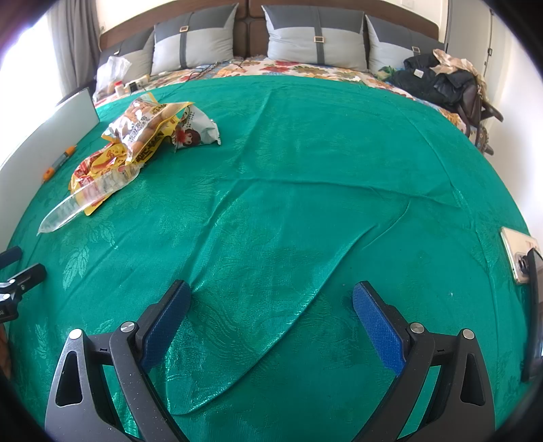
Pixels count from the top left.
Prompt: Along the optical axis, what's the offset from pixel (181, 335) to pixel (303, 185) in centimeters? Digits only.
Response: 6.7

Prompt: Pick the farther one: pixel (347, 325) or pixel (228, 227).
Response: pixel (228, 227)

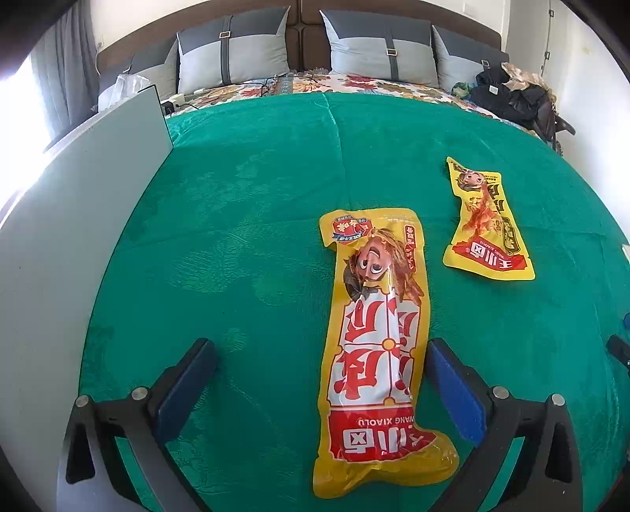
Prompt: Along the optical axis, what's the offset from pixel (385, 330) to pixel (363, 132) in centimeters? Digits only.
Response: 15.3

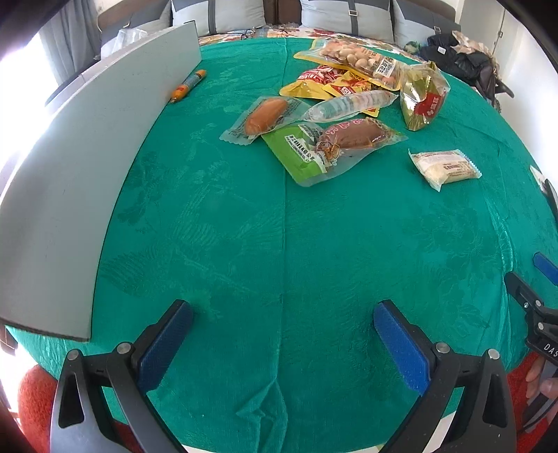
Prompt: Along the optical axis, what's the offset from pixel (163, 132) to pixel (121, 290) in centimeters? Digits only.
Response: -7.1

